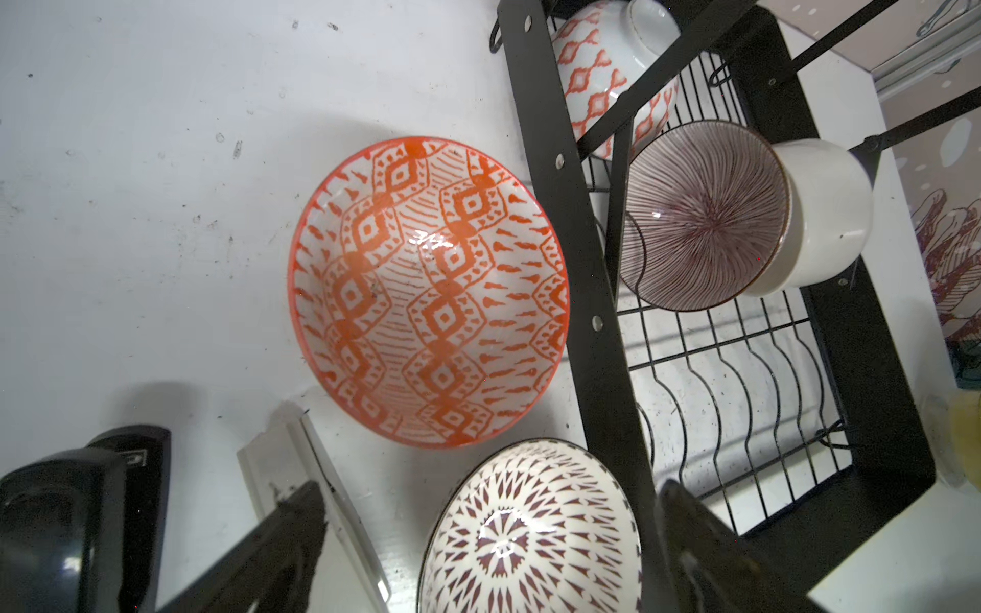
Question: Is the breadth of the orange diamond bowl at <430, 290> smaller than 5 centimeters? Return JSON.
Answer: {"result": false}

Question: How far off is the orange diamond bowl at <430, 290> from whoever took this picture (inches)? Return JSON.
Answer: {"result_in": 7.2}

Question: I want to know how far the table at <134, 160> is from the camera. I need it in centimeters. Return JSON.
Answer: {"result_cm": 18.2}

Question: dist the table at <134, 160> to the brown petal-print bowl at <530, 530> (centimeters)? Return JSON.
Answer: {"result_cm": 28.9}

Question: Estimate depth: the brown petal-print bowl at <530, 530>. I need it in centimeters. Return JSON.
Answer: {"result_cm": 20.2}

